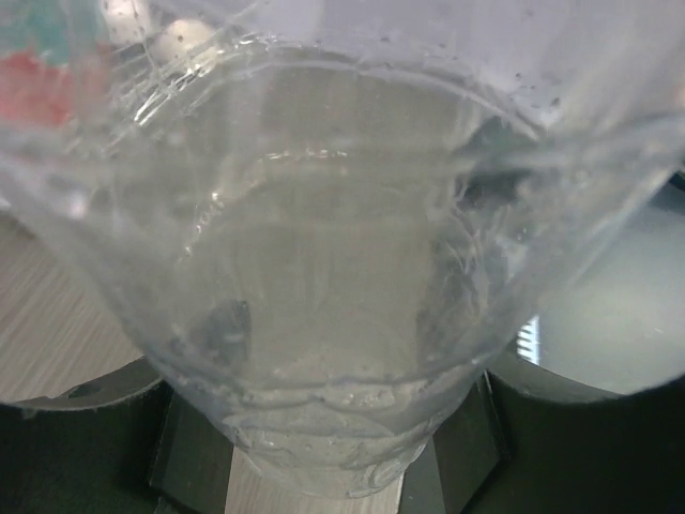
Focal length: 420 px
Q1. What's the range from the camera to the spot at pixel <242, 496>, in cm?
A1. 34.0

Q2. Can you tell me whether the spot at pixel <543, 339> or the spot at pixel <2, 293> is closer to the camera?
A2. spot at pixel <2, 293>

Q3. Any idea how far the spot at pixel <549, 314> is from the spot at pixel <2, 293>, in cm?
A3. 58.0

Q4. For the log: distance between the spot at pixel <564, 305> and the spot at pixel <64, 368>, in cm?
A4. 53.8

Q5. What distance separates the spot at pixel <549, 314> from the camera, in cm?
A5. 50.0

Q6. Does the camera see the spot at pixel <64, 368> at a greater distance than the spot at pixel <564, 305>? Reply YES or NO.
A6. NO.

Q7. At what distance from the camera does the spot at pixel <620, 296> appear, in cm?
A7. 53.6

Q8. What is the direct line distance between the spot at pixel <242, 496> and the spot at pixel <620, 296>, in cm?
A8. 50.2

